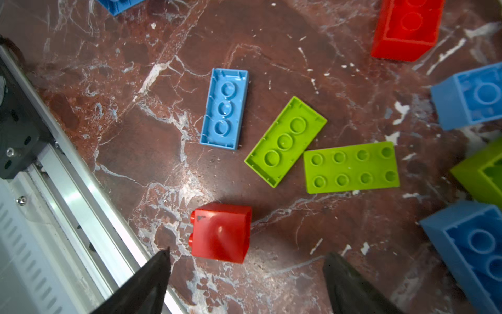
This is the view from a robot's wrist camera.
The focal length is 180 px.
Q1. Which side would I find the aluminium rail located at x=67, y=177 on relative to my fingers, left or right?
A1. Left, judging by the image.

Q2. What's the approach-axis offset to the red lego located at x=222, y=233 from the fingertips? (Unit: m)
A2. Roughly 0.029 metres ahead of the tips.

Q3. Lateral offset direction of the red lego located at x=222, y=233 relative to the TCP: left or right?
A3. Confirmed: left.

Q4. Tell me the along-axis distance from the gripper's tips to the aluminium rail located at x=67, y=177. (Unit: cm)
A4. Estimated 10.3 centimetres.

